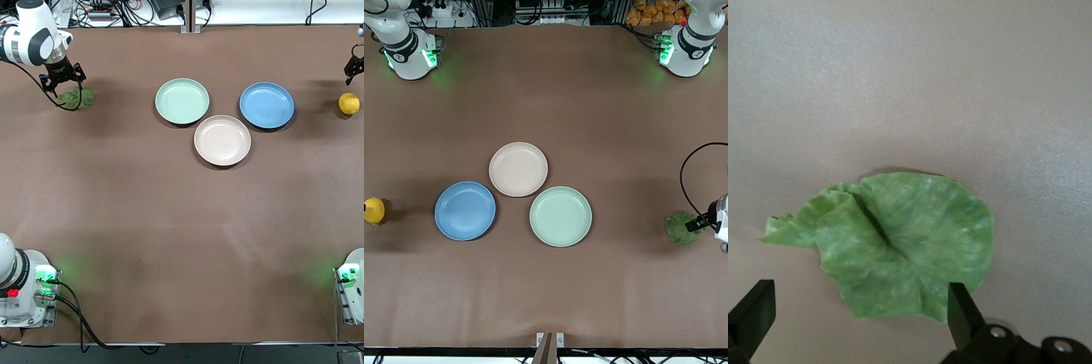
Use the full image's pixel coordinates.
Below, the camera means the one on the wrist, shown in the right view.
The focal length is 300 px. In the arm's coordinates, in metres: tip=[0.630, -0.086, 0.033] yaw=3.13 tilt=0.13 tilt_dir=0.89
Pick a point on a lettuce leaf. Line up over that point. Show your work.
Lettuce leaf: pixel (893, 243)
Where the gripper would land: (867, 273)
Gap right in the picture ≈ 0.017 m
Gap up in the picture ≈ 0.019 m
Picture right, in the arm's axes = (cos(yaw), sin(yaw)) = (cos(3.13), sin(3.13)) = (-1.000, 0.012)
Picture up, in the arm's axes = (-sin(yaw), cos(yaw)) = (-0.012, -1.000)
Move = gap right * picture right + gap up * picture up = 0.017 * (-1.000, 0.012) + 0.019 * (-0.012, -1.000) = (-0.017, -0.019) m
Target = tip + move = (0.630, -0.086) + (-0.017, -0.019) = (0.613, -0.105) m
Length of the move = sqrt((-0.017)^2 + (-0.019)^2) = 0.025 m
Already lined up (within 0.02 m)? 0.025 >= 0.02, so no
